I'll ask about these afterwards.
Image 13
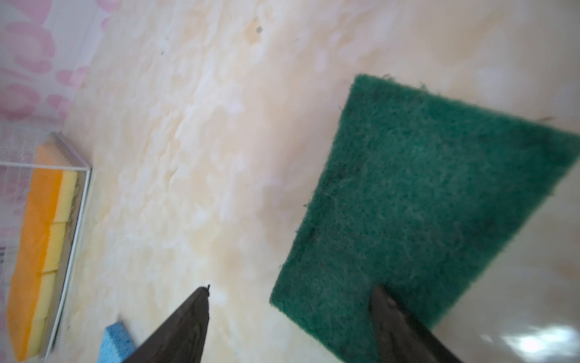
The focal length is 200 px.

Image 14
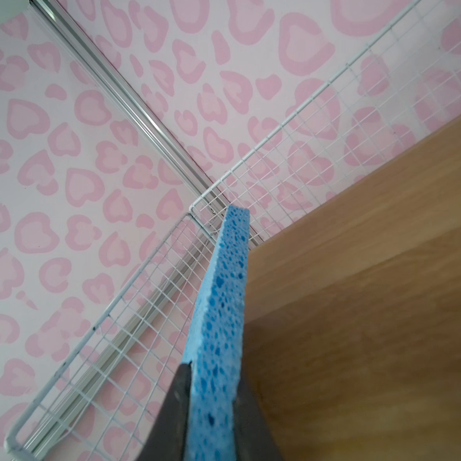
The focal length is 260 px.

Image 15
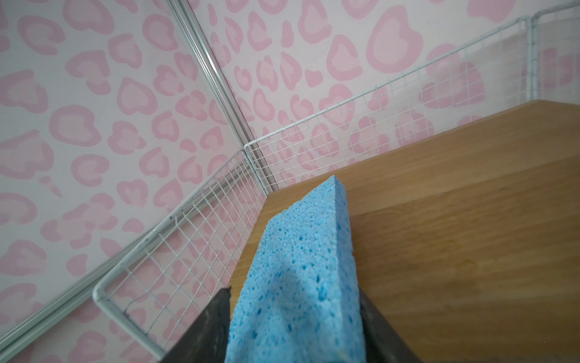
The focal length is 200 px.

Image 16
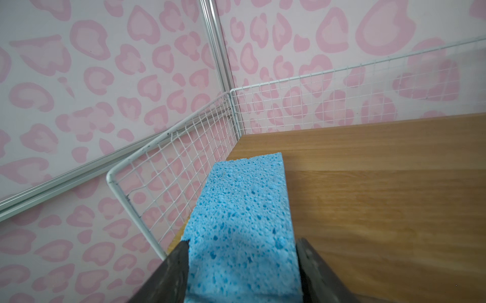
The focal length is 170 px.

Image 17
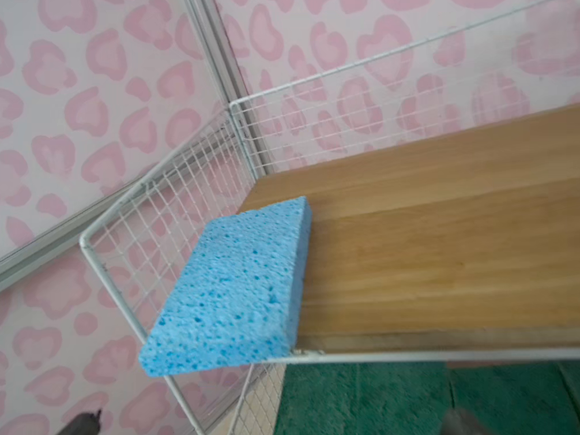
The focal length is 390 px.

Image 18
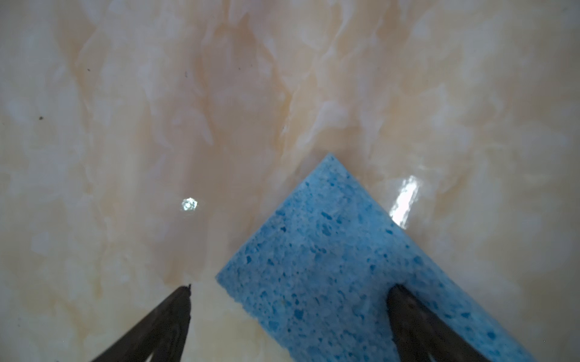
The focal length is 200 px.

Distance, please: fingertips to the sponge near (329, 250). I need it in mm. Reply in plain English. Around 32 mm to the sponge near (329, 250).
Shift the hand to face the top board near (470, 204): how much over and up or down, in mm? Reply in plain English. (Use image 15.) 116 mm right and 19 mm up.
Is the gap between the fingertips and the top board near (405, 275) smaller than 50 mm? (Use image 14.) no
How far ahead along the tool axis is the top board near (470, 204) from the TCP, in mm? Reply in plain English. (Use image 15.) About 45 mm, forward only.
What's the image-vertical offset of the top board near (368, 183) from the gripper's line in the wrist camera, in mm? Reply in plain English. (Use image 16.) 5 mm up in the wrist view.
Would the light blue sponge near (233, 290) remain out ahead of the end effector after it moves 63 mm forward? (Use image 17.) yes
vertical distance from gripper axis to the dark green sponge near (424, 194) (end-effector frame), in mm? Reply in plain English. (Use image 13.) Just 43 mm up.
